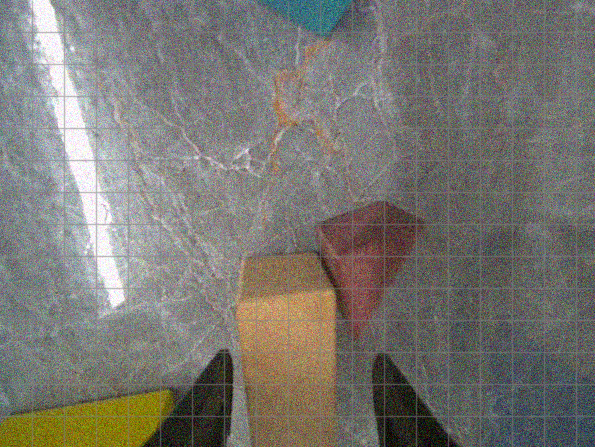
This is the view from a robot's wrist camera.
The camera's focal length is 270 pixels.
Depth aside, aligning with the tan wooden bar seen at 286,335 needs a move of 0.4 cm to the left and 2.3 cm up.
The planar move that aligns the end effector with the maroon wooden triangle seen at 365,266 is 1.9 cm to the right and 4.0 cm up.
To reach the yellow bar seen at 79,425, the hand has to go left.
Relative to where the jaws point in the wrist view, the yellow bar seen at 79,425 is 1.8 cm down.
